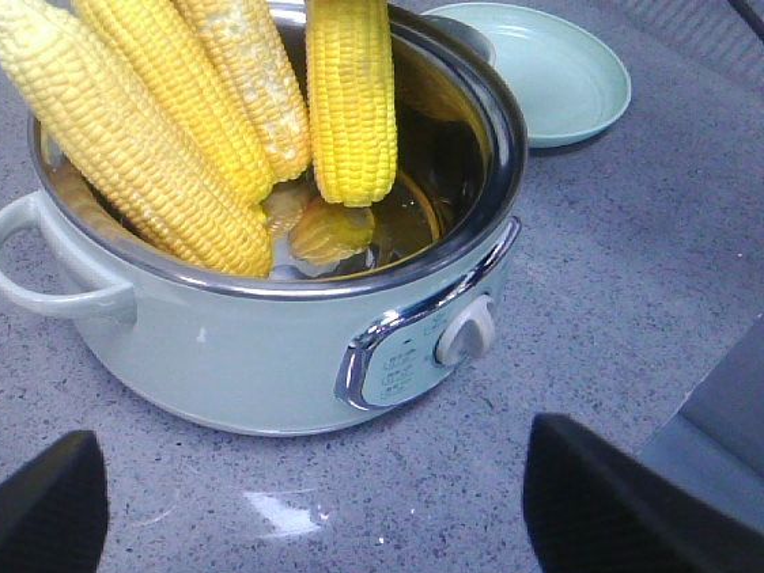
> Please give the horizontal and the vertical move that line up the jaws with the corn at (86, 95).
left by 3.6 inches, up by 1.8 inches
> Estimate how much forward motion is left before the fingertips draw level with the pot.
6.2 inches
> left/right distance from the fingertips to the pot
left by 1.0 inches
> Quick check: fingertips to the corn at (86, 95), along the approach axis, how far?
7.5 inches
